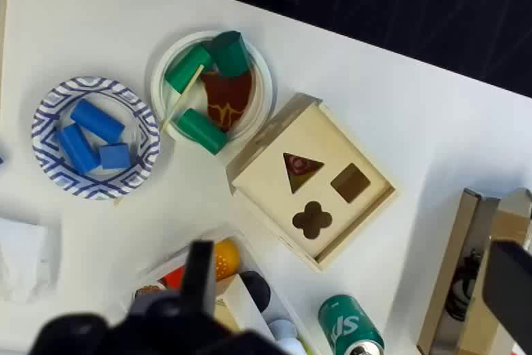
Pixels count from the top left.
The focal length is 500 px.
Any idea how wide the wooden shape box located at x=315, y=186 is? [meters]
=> 0.179 m
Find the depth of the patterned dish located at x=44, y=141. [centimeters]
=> 62.0 cm
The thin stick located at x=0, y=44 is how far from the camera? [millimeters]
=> 607 mm
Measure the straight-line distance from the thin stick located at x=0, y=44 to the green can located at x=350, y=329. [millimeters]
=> 575 mm
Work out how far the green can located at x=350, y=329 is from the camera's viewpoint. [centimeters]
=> 68.7 cm
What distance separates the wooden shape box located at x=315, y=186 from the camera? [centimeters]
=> 64.2 cm
